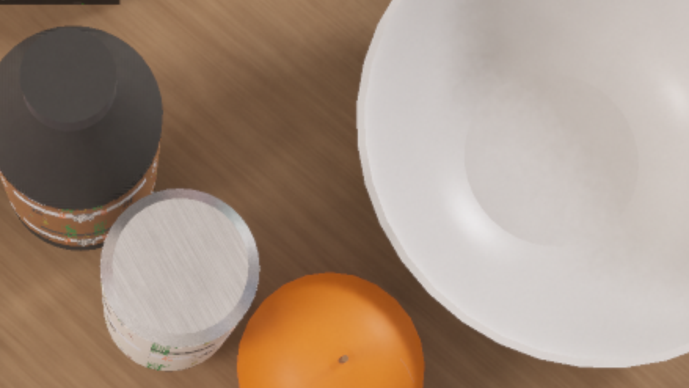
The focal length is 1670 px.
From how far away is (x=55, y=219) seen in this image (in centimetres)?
59.9

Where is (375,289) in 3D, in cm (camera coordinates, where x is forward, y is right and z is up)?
(64.2, 1.2, -3.7)

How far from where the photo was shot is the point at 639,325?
667mm

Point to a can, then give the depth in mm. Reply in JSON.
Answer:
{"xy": [176, 277], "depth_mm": 548}

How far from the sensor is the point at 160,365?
0.64m

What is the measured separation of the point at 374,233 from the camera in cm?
69.6

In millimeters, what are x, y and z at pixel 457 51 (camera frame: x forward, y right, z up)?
(699, 47, 60)

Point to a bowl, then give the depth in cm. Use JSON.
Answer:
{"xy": [592, 134], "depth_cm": 71.2}

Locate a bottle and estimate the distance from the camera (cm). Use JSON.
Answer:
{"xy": [72, 132], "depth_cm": 52.8}

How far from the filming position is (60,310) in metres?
0.67

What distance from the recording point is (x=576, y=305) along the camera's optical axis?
2.242 ft

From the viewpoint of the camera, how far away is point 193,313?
54.7 cm

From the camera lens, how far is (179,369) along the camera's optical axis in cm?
66.7
